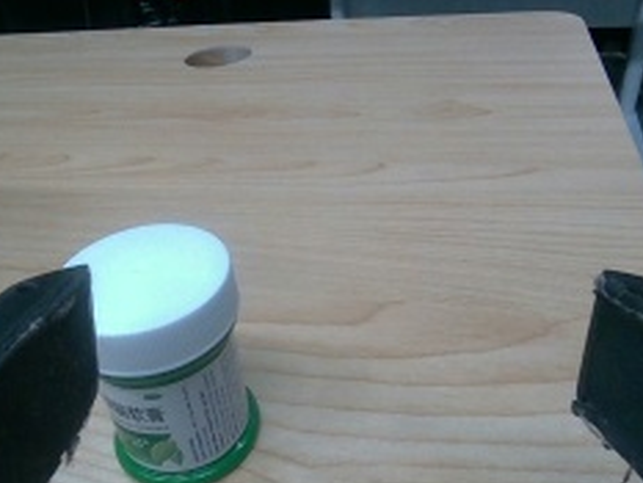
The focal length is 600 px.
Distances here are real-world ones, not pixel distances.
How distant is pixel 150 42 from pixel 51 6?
143.6cm

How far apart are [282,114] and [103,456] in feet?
0.750

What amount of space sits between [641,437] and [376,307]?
0.117 meters

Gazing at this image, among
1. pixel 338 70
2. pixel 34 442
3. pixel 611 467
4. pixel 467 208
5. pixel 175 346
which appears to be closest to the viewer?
pixel 34 442

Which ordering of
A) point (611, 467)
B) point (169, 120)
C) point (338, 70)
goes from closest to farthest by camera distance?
1. point (611, 467)
2. point (169, 120)
3. point (338, 70)

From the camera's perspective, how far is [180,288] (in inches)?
4.94

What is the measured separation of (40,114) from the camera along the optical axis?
14.59 inches

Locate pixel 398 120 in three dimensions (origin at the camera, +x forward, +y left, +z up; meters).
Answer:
(0.319, -0.039, 0.063)

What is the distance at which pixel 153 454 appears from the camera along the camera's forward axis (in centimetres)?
13.7

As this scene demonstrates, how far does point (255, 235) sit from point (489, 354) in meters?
0.103

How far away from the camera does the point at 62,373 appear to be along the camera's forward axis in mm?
77

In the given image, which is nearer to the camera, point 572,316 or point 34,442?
point 34,442

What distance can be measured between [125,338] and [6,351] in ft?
0.171

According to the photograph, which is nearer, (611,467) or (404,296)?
(611,467)

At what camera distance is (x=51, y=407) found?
2.90 inches

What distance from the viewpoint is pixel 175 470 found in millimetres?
141

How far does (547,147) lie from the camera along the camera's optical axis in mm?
281

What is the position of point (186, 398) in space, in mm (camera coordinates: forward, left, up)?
(129, 30, -35)

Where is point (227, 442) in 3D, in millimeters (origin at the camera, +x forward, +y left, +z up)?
(146, 23, -50)

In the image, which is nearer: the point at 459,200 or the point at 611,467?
the point at 611,467

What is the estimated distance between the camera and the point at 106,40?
0.504 metres

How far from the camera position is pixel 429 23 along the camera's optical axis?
0.462 m

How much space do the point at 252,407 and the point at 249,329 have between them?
36 millimetres
